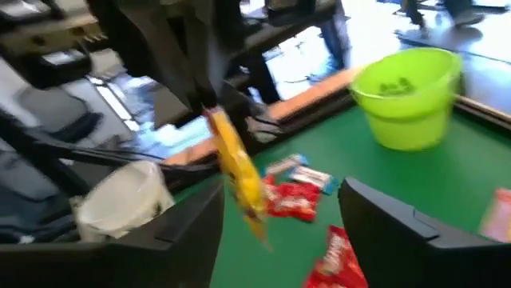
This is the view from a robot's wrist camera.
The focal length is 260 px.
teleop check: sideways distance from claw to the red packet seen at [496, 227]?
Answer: right by 25.3 cm
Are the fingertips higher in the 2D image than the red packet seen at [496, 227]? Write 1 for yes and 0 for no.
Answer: 1
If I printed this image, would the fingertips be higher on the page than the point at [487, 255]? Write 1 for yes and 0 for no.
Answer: 1
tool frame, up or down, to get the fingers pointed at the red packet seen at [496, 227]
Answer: down
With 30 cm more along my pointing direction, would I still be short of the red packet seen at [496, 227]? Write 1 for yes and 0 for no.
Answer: 0
